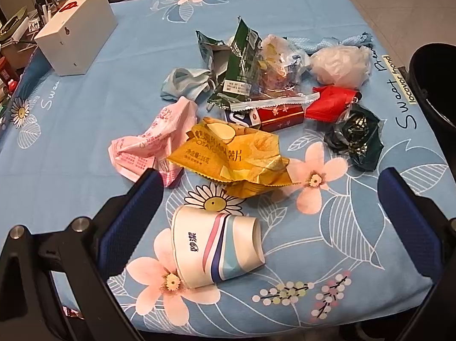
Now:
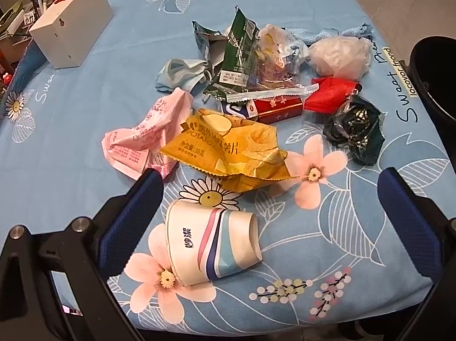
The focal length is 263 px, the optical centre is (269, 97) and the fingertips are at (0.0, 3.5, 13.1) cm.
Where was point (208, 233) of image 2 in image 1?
[212, 237]
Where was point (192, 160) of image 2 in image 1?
[198, 167]
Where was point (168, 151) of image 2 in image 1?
[174, 159]
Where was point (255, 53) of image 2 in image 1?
[258, 63]
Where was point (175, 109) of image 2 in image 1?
[180, 117]
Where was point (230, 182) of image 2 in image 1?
[234, 188]
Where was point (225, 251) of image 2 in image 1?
[229, 255]
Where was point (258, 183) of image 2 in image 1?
[261, 188]
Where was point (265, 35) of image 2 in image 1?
[267, 45]
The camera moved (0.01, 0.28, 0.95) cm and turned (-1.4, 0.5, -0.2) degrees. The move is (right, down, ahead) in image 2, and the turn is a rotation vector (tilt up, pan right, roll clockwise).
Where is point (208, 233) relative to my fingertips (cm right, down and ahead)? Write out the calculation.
In image 1: (212, 237)
Lens distortion: too large to triangulate
Depth ≈ 20.9 cm
Right of the camera ≈ -5.5 cm
Down from the camera ≈ 12.3 cm
Offset = (right, down, depth) - fingertips = (-5.5, 12.3, 20.9) - (0.0, 3.5, 13.1) = (-5.5, 8.8, 7.8) cm
Would the fingertips close on that exact spot? no
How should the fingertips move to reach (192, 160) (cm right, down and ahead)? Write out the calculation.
In image 1: (198, 167)
Lens distortion: small
Corrected for the turn = (198, 167) rotated by (1.4, -0.5, 0.2) degrees = (196, 160)
Shift in x = 196 - 192 = 4 px, too small to triangulate
Depth ≈ 20.2 cm
Right of the camera ≈ -6.2 cm
Down from the camera ≈ 5.1 cm
Offset = (right, down, depth) - fingertips = (-6.2, 5.1, 20.2) - (0.0, 3.5, 13.1) = (-6.2, 1.6, 7.1) cm
Would the fingertips close on that exact spot? no
